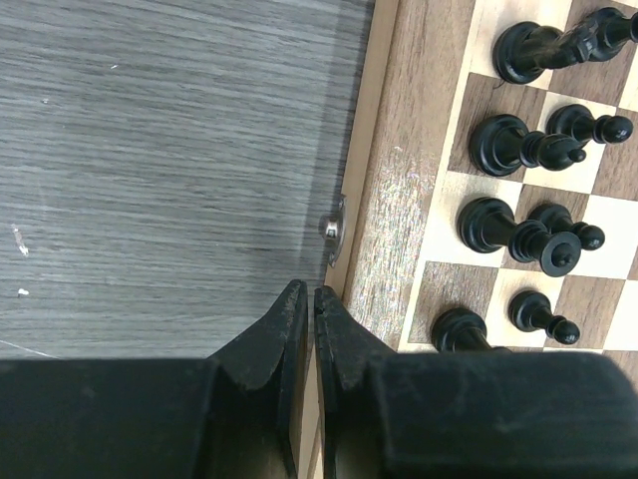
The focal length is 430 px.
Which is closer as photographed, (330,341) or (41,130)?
(330,341)

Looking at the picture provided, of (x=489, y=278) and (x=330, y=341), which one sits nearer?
(x=330, y=341)

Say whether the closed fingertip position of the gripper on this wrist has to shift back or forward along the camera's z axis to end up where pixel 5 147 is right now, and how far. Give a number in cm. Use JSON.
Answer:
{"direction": "back", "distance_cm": 2.0}

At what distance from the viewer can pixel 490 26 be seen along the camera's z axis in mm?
138

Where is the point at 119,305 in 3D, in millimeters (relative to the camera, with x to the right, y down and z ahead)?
(-70, 23, 150)

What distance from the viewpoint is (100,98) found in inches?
5.21

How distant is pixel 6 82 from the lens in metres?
0.125

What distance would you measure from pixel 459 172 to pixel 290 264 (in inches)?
2.70

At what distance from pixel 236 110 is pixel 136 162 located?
3.7 centimetres

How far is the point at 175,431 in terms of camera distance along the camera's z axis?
0.107ft

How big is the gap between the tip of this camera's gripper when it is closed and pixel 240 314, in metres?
0.031

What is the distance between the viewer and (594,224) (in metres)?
0.171

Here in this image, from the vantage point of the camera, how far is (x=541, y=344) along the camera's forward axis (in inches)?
7.02

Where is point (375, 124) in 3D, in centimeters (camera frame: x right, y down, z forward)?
(1.8, -3.8, 14.1)

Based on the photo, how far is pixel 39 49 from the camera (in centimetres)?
12.5

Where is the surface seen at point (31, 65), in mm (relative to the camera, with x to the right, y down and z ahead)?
(-85, -51, 126)

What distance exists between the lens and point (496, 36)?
141 mm

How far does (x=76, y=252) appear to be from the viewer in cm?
14.2

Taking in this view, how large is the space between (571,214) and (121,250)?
167 millimetres

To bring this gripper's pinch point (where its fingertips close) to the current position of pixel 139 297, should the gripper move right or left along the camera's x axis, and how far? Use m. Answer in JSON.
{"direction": "left", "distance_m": 0.060}

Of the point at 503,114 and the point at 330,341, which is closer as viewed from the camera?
the point at 330,341

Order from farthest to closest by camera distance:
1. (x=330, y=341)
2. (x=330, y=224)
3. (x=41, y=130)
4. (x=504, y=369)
1. (x=330, y=224)
2. (x=41, y=130)
3. (x=330, y=341)
4. (x=504, y=369)

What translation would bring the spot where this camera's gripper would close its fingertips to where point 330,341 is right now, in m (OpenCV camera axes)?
(0.005, 0.003, -0.059)

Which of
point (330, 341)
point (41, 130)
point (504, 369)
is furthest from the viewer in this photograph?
point (41, 130)

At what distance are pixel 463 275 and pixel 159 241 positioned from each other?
11.0 cm

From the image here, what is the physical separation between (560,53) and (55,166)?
16.1 cm

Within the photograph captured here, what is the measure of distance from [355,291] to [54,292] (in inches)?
4.01
